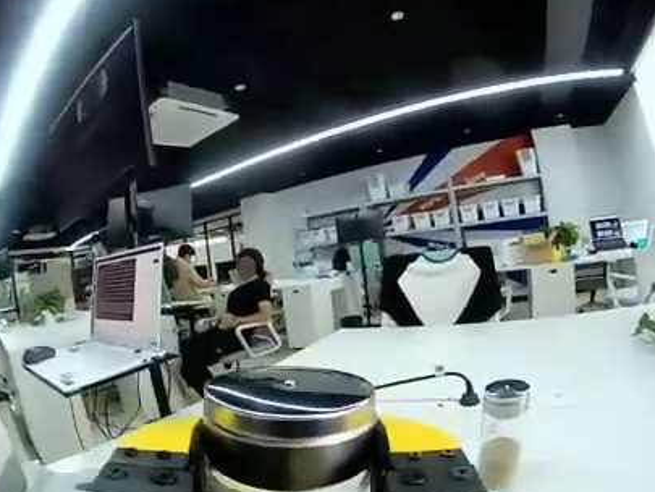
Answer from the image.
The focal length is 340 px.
range to the surface at (274, 29) = 2.2 m
deeper object, the surface at (477, 314) vs the surface at (397, 8) = the surface at (397, 8)
the surface at (367, 358) camera depth = 0.9 m
the surface at (81, 413) depth from viewpoint = 1.4 m
